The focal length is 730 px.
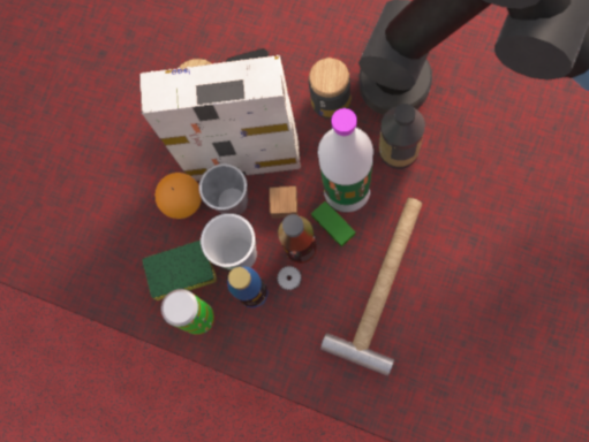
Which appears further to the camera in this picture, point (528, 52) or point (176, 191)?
point (176, 191)

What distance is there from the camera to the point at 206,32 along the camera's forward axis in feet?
4.233

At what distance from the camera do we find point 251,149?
1.101 m

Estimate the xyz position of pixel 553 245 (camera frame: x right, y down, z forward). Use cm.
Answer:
(40.8, 3.9, 114.7)

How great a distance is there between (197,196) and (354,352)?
1.149ft

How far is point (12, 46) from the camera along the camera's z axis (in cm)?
131.6

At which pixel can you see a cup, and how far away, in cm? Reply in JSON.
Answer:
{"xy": [229, 242], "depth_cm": 118.6}

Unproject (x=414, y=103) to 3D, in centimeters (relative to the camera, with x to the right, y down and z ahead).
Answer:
(19.5, -19.3, 118.9)

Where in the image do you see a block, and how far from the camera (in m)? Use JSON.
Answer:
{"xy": [282, 202], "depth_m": 1.169}

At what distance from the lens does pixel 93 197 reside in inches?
48.45

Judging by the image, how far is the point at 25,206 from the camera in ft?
4.058

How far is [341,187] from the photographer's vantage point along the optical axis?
3.461 feet

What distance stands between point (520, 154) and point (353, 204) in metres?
0.290

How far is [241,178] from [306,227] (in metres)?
0.154

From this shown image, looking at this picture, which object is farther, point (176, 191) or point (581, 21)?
point (176, 191)

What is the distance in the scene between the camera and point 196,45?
50.62 inches

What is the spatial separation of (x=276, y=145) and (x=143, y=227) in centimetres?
28.1

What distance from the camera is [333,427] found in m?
1.853

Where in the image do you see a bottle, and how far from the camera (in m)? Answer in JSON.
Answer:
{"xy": [401, 136], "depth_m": 1.080}
